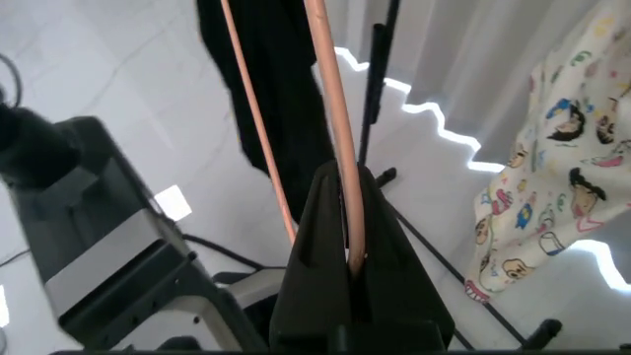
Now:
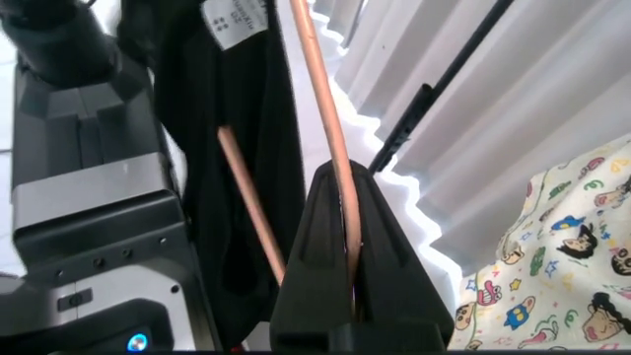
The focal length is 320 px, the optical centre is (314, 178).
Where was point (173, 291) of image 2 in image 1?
[195, 322]
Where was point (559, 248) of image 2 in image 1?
[549, 137]
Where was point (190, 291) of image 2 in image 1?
[210, 316]
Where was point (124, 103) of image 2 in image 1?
[99, 177]
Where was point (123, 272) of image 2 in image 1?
[152, 320]
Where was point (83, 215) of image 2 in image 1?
[104, 287]
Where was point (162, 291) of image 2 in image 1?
[187, 325]
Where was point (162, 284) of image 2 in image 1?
[185, 319]
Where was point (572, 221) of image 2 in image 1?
[565, 104]
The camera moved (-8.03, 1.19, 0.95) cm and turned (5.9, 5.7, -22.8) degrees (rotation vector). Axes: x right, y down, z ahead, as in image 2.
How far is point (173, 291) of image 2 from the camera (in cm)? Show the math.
Match in image 1: (195, 322)
Lens distortion: small
Corrected for the turn = (195, 322) rotated by (-5.9, -5.7, 22.8) degrees = (92, 300)
Disparity in x = 92 - 173 = -81 px
Pixels from centre = 92 - 314 = -222 px
Depth = (focal length × move right - pixels from centre × move ahead) / disparity = (320 × (-8.03) - (-222) × 0.95) / (-81) = (-2569.6 - (-210.9)) / (-81) = -2358.7 / (-81) = 29.1 cm
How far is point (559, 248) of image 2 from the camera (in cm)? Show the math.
Match in image 1: (549, 137)
Lens distortion: small
Corrected for the turn = (549, 137) rotated by (-5.9, -5.7, 22.8) degrees = (497, 253)
Disparity in x = 497 - 559 = -62 px
Pixels from centre = 497 - 314 = 183 px
Depth = (focal length × move right - pixels from centre × move ahead) / disparity = (320 × (-8.03) - 183 × 0.95) / (-62) = (-2569.6 - 173.85) / (-62) = -2743.45 / (-62) = 44.2 cm
